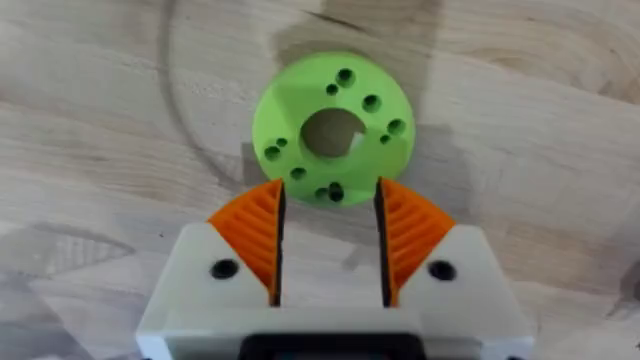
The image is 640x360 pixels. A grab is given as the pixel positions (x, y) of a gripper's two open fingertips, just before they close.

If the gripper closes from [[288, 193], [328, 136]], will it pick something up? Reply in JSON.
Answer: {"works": true}

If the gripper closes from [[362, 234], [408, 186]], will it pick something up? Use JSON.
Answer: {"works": false, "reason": "misses"}

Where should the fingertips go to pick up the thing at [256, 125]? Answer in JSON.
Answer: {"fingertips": [[326, 130], [393, 184]]}

